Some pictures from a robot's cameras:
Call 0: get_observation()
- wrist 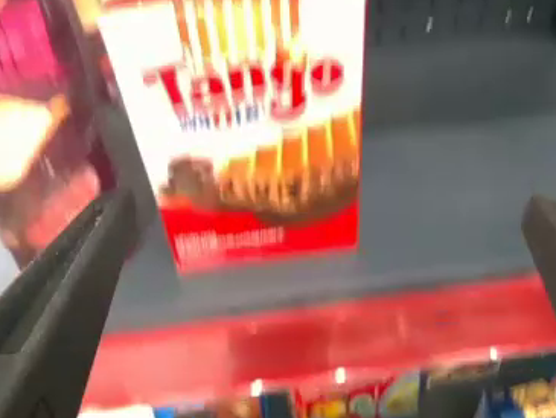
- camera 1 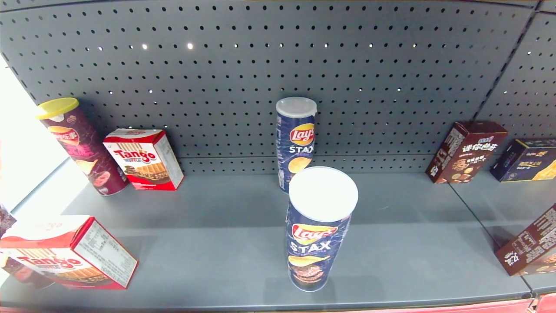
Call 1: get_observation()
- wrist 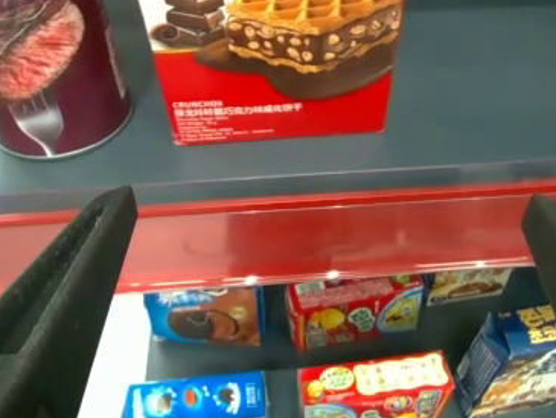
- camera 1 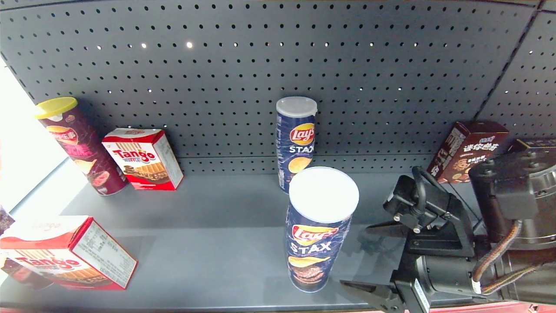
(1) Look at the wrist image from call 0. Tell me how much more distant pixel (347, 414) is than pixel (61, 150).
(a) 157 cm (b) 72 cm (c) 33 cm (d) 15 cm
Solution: (c)
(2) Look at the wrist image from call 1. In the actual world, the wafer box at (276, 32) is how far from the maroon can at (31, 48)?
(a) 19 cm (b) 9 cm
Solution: (b)
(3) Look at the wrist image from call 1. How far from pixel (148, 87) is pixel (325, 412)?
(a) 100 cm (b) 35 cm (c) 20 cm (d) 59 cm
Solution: (b)
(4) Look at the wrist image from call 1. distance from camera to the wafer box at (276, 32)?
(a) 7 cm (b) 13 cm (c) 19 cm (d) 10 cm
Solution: (c)
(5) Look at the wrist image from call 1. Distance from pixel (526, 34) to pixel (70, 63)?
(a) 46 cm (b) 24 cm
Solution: (b)
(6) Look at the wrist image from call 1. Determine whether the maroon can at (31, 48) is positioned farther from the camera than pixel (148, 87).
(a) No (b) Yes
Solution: (a)
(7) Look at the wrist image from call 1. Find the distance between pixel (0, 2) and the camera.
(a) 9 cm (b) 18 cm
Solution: (b)
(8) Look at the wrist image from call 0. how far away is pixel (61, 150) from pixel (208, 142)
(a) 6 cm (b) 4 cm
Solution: (a)
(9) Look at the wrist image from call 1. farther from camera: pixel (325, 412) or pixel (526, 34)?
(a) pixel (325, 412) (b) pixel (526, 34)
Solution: (a)
